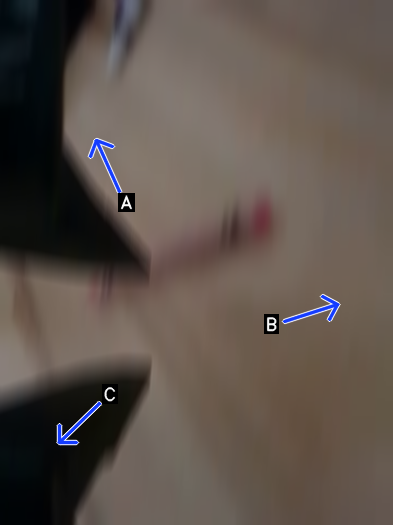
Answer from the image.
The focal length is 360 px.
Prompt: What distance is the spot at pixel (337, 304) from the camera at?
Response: 94 mm

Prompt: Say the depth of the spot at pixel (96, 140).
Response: 185 mm

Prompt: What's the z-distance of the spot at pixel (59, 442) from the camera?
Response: 61 mm

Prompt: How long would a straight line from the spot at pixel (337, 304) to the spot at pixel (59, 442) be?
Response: 74 mm

